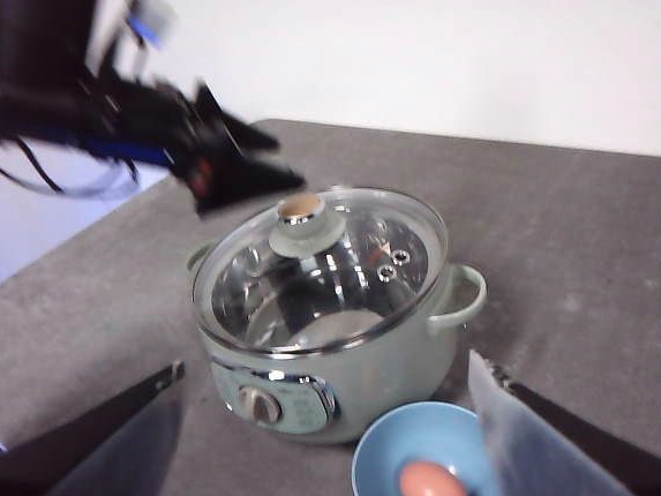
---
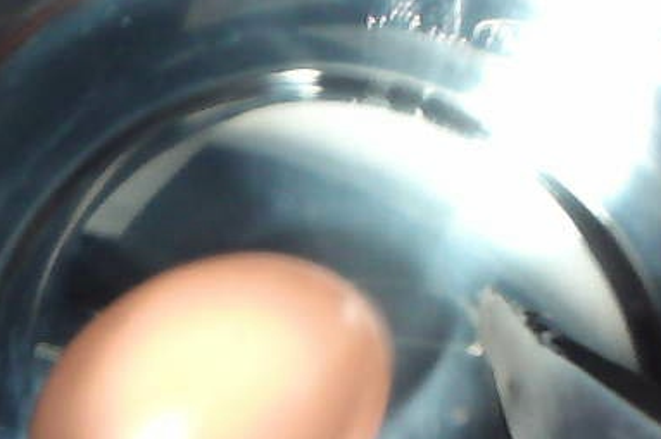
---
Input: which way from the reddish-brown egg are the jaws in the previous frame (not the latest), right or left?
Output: left
